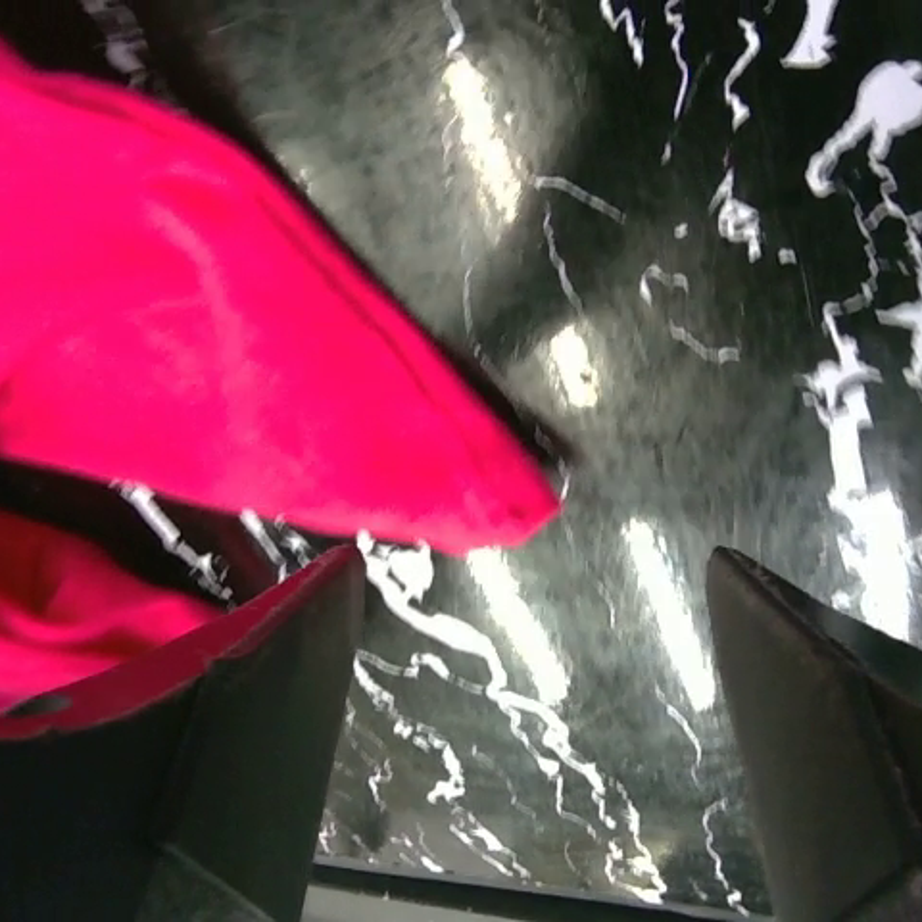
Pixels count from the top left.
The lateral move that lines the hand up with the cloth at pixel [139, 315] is 83 millimetres left.
